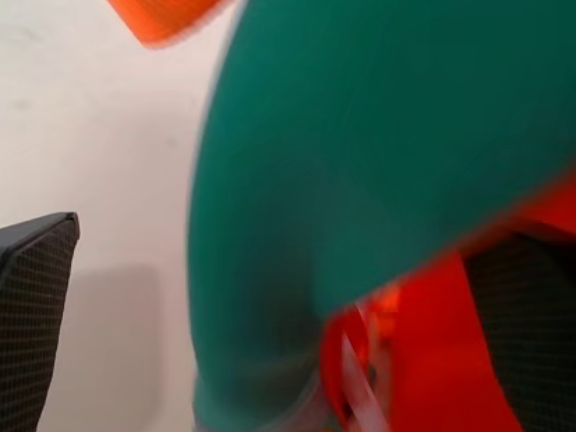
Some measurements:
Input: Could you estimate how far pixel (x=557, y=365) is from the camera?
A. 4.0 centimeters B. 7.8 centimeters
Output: B
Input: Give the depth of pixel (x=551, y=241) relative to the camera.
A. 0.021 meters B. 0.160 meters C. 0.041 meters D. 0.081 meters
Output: D
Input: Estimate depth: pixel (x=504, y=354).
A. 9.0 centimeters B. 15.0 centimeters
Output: A
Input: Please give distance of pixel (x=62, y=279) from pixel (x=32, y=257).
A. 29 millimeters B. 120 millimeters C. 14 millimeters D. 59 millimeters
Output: C
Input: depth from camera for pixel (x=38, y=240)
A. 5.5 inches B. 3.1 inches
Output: B
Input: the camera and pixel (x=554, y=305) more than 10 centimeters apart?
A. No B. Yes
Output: A
